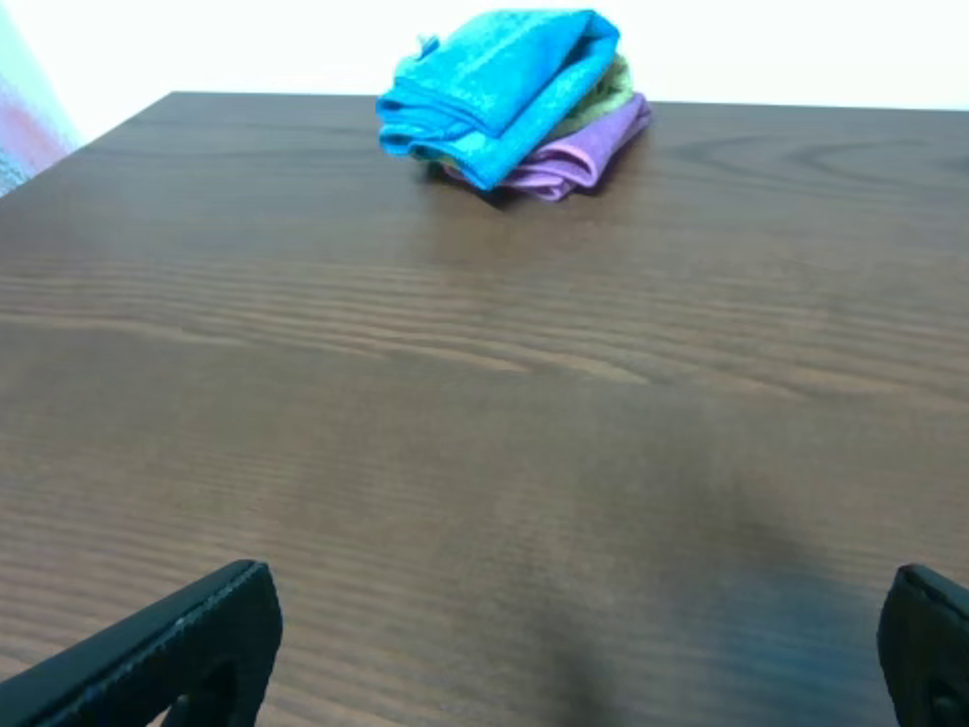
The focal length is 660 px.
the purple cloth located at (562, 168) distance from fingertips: 39 cm.
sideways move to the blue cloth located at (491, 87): Left 5 cm.
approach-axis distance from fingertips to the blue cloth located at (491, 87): 38 cm.
